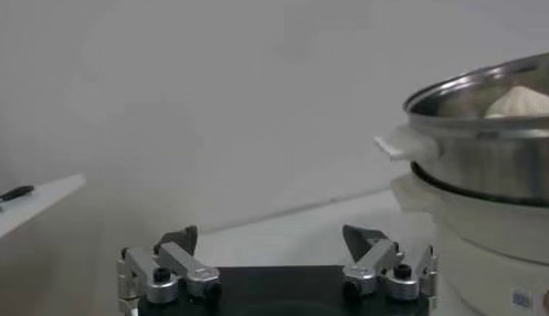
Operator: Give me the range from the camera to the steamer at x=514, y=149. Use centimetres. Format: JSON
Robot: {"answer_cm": 28.9}
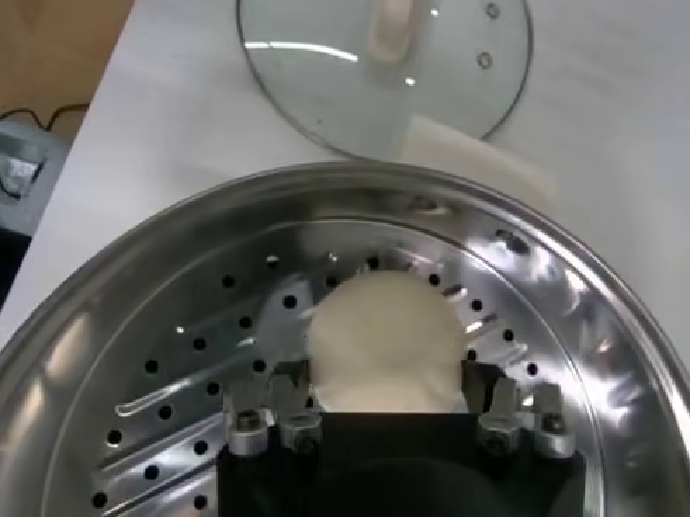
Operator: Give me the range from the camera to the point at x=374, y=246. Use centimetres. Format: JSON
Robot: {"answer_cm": 26.0}
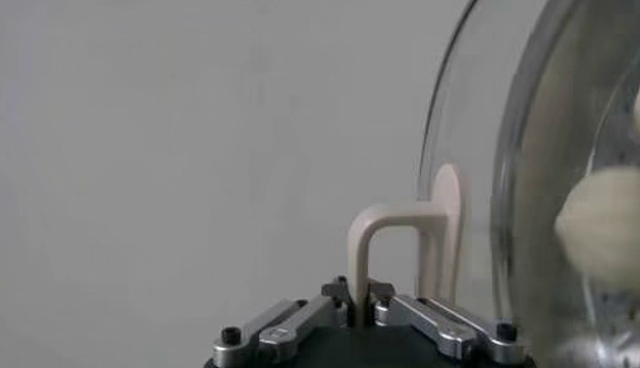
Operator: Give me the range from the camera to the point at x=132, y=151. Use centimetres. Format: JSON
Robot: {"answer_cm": 54.9}
